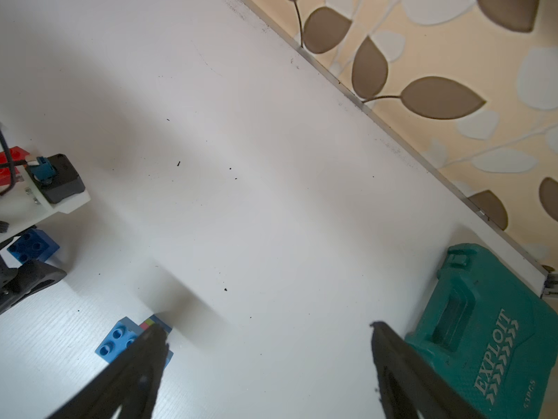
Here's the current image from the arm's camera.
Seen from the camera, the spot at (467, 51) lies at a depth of thirty-two centimetres.
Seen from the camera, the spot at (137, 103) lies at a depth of thirty-five centimetres.
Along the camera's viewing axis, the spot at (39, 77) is thirty-two centimetres out.
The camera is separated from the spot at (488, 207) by forty-seven centimetres.
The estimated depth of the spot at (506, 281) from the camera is thirty-nine centimetres.
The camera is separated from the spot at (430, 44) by thirty-three centimetres.
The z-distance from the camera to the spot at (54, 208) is twenty-three centimetres.
